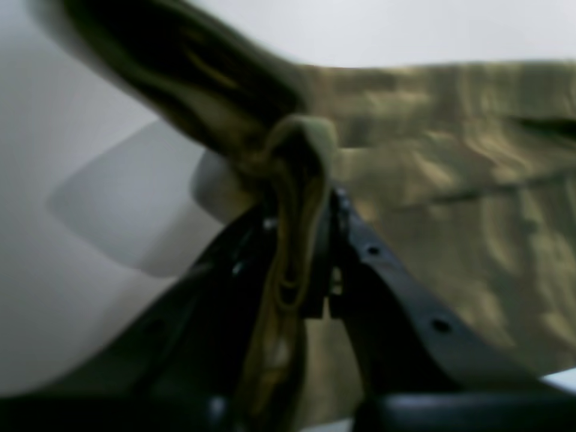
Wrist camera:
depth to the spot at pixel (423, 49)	0.223 m
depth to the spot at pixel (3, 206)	0.179 m
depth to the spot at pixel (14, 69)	0.193 m
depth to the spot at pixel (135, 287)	0.179 m
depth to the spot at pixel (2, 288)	0.171 m
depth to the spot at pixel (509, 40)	0.230 m
